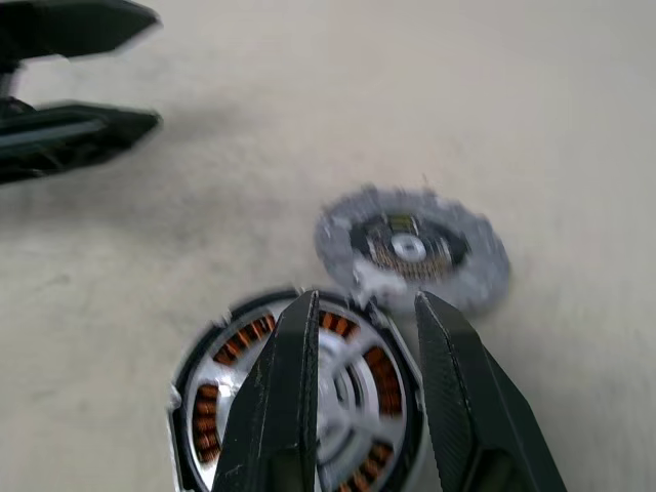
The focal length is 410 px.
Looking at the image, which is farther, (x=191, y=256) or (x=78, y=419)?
(x=191, y=256)

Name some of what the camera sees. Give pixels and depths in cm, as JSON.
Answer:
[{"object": "rotor", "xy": [344, 418], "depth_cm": 12.9}]

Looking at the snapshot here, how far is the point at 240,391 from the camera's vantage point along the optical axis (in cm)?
7.1

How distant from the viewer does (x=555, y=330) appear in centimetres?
16.8

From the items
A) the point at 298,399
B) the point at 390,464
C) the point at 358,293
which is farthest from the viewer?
the point at 358,293

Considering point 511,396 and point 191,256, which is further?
point 191,256

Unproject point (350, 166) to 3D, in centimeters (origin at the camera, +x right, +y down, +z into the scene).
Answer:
(1.6, -4.8, 24.6)

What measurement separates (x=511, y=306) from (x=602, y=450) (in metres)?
0.060

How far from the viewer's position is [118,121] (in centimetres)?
16.1

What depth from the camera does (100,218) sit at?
8.36 inches

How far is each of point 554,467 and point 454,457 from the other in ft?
0.052

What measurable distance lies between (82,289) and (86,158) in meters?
0.061

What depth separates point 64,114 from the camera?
0.151m

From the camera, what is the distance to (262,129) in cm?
26.9

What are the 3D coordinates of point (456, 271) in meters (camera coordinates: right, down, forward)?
(0.057, 0.011, 0.172)

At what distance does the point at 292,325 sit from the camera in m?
0.083

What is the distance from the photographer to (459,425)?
6.9 centimetres

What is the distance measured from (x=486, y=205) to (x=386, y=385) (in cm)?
12.9
